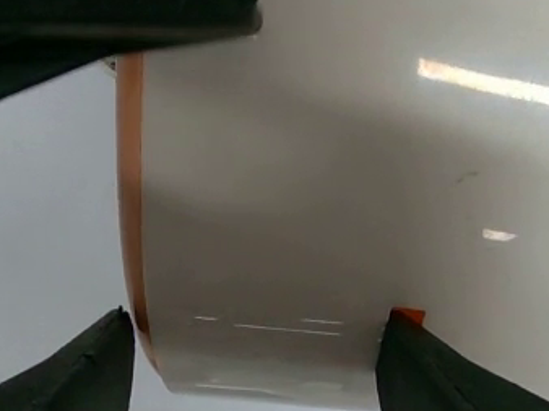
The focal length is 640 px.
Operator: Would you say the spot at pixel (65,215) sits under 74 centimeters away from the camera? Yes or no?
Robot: yes
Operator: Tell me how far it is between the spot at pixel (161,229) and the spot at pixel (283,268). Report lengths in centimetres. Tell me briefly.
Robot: Close to 2.5 centimeters.
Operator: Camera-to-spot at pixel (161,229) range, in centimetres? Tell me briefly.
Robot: I'd estimate 12.5 centimeters.
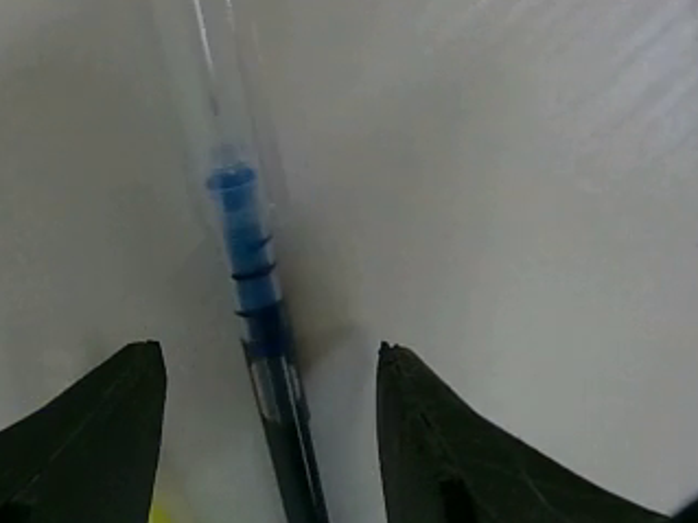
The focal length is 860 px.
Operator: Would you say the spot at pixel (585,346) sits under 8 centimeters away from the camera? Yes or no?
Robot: no
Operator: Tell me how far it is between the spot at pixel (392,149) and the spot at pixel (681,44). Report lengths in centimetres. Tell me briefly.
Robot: Close to 5.1 centimeters.
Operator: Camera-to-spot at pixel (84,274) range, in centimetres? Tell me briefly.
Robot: I'd estimate 15.8 centimeters.
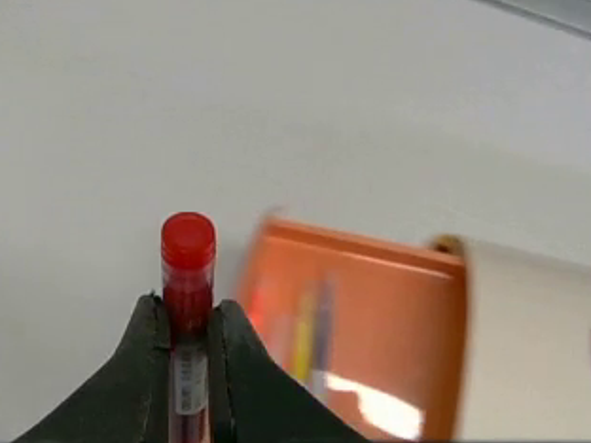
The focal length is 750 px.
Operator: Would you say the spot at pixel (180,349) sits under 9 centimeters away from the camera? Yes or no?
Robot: no
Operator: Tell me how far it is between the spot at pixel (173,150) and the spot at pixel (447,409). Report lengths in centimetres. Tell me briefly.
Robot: Close to 31.9 centimeters.
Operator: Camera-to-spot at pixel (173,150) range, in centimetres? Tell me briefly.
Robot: I'd estimate 59.8 centimeters.
